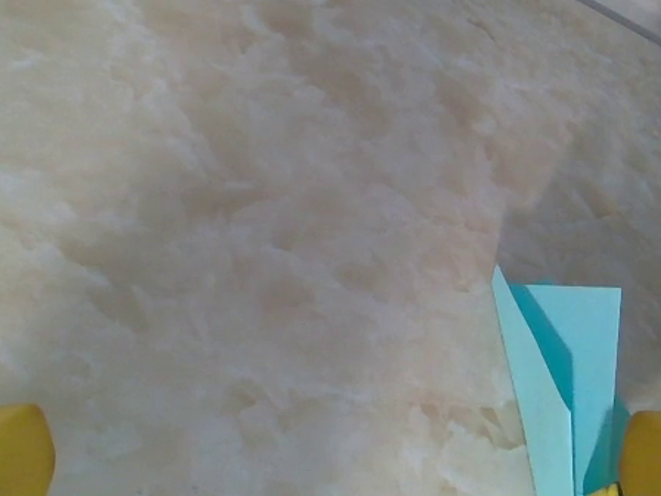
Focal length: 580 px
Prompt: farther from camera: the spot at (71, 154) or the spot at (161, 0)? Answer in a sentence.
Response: Of the spot at (71, 154) and the spot at (161, 0), the camera is farther from the spot at (161, 0).

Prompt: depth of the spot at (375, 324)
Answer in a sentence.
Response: The camera's distance to the spot at (375, 324) comes out to 29.9 cm.

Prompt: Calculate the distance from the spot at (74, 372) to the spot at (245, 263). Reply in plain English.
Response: Straight-line distance, the spot at (74, 372) to the spot at (245, 263): 9.0 cm.

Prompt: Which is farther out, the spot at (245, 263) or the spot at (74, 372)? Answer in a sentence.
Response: Measured from the camera, the farther of the spot at (245, 263) and the spot at (74, 372) is the spot at (245, 263).

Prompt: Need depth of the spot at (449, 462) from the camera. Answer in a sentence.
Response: Along the camera's viewing axis, the spot at (449, 462) is 28.3 cm out.

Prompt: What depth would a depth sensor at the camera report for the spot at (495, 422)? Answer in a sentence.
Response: The spot at (495, 422) lies at roughly 30.3 cm from the camera.

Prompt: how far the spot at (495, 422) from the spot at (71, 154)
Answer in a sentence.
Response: The distance of the spot at (495, 422) from the spot at (71, 154) is about 24.8 cm.

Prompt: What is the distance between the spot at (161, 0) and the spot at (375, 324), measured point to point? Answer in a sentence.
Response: The actual distance between the spot at (161, 0) and the spot at (375, 324) is close to 22.1 cm.

